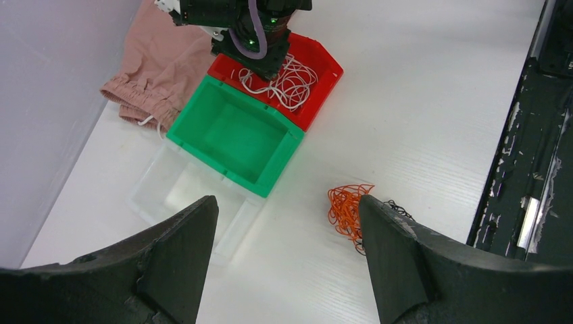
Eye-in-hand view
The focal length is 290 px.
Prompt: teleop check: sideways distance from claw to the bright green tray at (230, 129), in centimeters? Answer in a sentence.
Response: Measured sideways from the fingers, the position of the bright green tray at (230, 129) is 10.5 cm left.

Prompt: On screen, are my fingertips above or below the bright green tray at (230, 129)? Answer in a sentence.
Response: In the image, the fingertips are below the bright green tray at (230, 129).

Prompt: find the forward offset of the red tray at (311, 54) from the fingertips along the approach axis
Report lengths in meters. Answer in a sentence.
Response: For the fingertips to be even with the red tray at (311, 54), the arm must advance 0.353 m.

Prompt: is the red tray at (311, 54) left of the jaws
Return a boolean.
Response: False

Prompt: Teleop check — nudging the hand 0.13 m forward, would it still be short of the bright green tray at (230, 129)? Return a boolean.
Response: True

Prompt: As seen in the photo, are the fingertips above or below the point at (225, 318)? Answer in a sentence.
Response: The fingertips appear above the point at (225, 318) in the photo.

